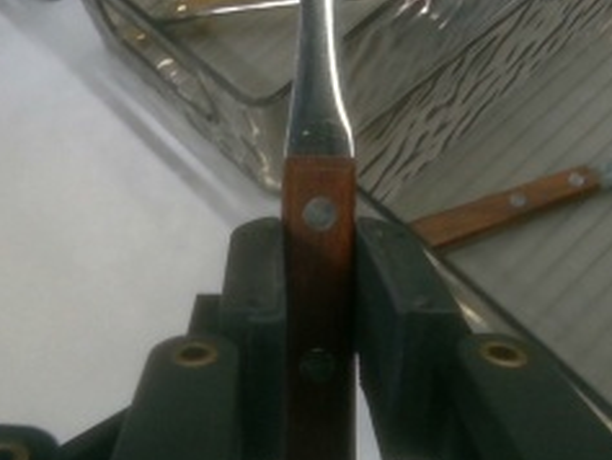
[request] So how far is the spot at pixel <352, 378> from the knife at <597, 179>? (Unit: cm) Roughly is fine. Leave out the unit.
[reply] 21
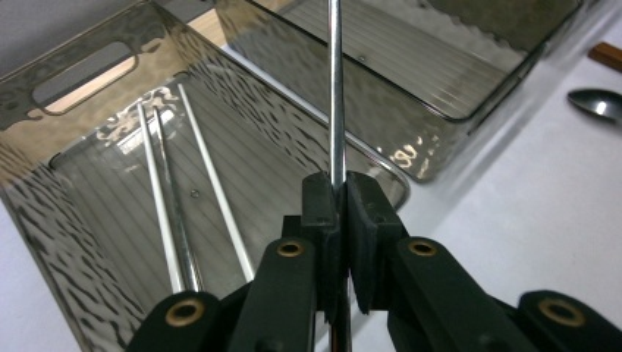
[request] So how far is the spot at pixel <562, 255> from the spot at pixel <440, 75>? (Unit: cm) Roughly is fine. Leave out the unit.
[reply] 17
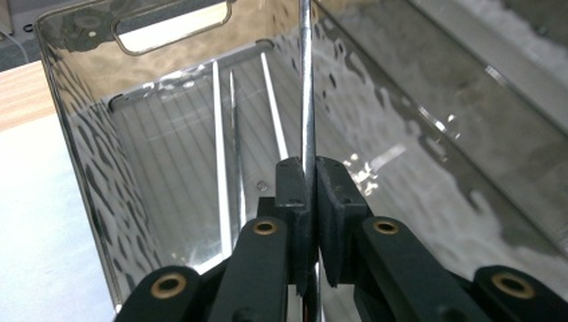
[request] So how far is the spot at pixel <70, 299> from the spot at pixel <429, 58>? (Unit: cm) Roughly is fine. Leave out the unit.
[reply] 26
